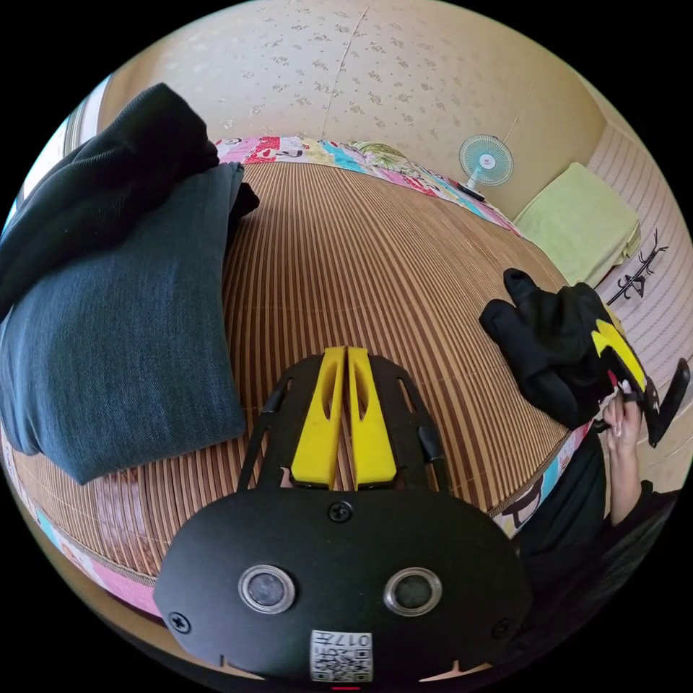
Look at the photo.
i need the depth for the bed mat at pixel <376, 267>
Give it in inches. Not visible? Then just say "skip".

About 10.3 inches from the camera.

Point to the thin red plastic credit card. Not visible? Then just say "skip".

skip

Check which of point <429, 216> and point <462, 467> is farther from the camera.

Point <429, 216> lies farther out.

